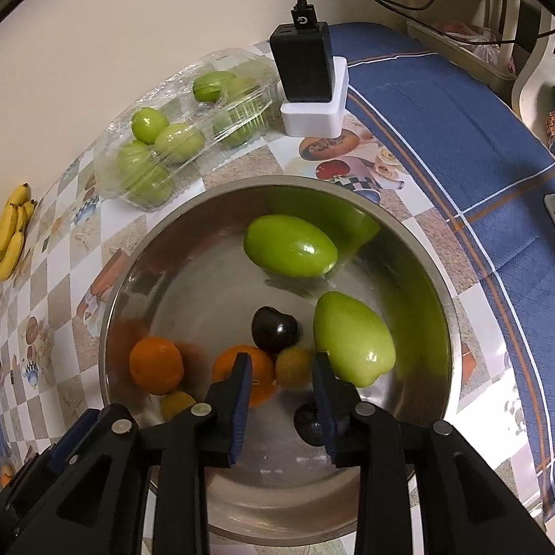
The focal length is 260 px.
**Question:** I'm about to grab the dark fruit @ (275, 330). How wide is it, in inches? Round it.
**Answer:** 1 in

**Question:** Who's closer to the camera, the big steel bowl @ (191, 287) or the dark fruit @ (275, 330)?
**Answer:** The dark fruit

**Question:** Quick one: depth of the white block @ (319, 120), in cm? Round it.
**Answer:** 18 cm

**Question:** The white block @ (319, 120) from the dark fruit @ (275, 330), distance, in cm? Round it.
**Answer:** 17 cm

